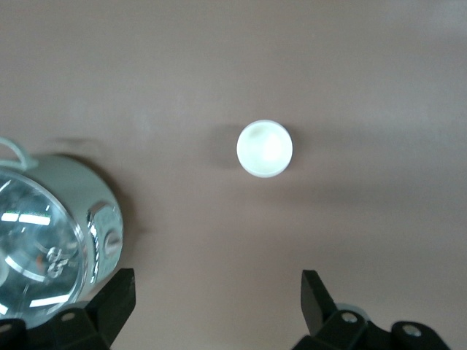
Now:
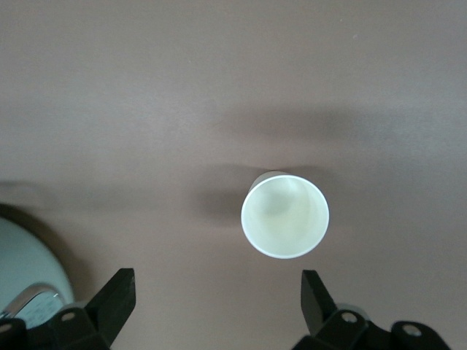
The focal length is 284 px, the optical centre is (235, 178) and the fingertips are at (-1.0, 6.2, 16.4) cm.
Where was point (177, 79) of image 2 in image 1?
[195, 66]
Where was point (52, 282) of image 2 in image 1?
[111, 203]
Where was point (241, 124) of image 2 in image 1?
[239, 97]
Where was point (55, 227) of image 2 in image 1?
[110, 171]
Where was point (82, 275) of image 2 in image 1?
[128, 207]
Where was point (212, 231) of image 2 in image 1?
[220, 172]
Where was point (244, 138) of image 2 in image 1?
[241, 106]
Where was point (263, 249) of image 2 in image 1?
[254, 168]
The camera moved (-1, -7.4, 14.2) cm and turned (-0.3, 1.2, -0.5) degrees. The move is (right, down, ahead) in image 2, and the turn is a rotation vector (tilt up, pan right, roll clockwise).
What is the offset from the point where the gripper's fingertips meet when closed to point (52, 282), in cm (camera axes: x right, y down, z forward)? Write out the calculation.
Match in image 1: (111, 203)
Lens distortion: small
With the camera's turn undone = (111, 203) rotated by (0.3, -1.2, 0.5) degrees = (104, 201)
Disparity in y = 201 - 282 = -81 px
Pixels from centre = 201 - 178 = 23 px
Depth = (focal length * move down - pixels from centre * move ahead) / disparity = (284 * (-7.4) - 23 * 14.2) / (-81) = (-2101.6 - 326.6) / (-81) = -2428.2 / (-81) = 30.0 cm
Right of the camera ~ -19.6 cm
Down from the camera ~ 11.2 cm
Offset = (right, down, depth) - fingertips = (-19.6, 11.2, 30.0) - (-1.0, 6.2, 16.4) = (-18.6, 5.0, 13.6) cm
Between the fingers? no
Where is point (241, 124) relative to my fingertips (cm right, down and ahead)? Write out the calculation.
Match in image 1: (239, 97)
Lens distortion: small
With the camera's turn undone = (239, 97) rotated by (0.3, -1.2, 0.5) degrees = (234, 95)
Disparity in y = 95 - 124 = -29 px
Pixels from centre = 95 - 178 = -83 px
Depth = (focal length * move down - pixels from centre * move ahead) / disparity = (284 * (-7.4) - (-83) * 14.2) / (-29) = (-2101.6 - (-1178.6)) / (-29) = -923 / (-29) = 31.8 cm
Right of the camera = (x - centre x) * depth / focal length = (241 - 235) * 31.8 / 284 = 0.7 cm
Down from the camera = (y - centre y) * depth / focal length = (124 - 178) * 31.8 / 284 = -6.0 cm
Offset = (right, down, depth) - fingertips = (0.7, -6.0, 31.8) - (-1.0, 6.2, 16.4) = (1.7, -12.2, 15.4) cm
Between the fingers? no
